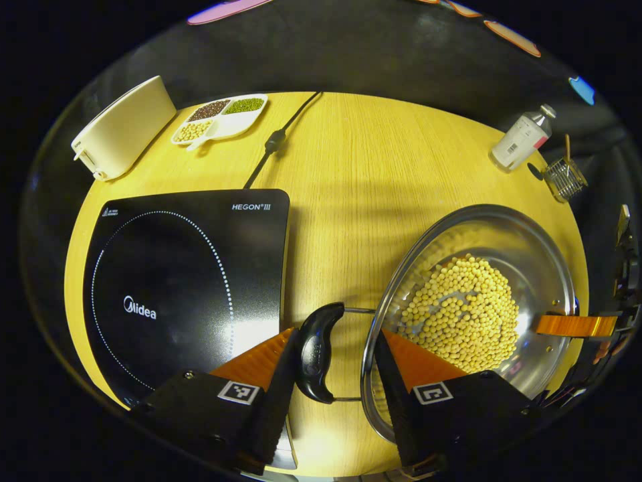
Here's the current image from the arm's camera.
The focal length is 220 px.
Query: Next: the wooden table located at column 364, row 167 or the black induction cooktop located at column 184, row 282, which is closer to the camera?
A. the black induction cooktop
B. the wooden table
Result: A.
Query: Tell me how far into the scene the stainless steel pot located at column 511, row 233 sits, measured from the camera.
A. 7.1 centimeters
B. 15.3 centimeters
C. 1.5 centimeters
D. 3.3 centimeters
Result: B.
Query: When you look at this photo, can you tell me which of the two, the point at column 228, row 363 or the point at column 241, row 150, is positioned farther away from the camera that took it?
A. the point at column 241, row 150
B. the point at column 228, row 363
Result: A.
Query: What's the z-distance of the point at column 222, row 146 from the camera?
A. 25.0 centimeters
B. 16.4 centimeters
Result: A.
